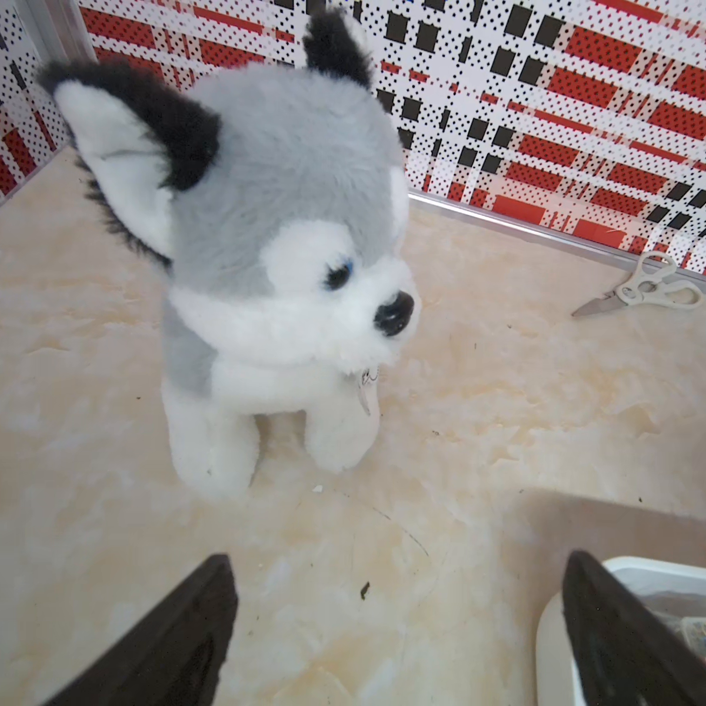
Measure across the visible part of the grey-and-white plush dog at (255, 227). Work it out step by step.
Physical size ≈ 21.8 cm
Edges: (207, 76), (333, 471)
Apparent size = √((333 − 207)² + (471 − 76)²) = 415 px
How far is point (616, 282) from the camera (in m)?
0.468
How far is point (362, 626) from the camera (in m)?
0.243
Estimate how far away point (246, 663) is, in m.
0.223
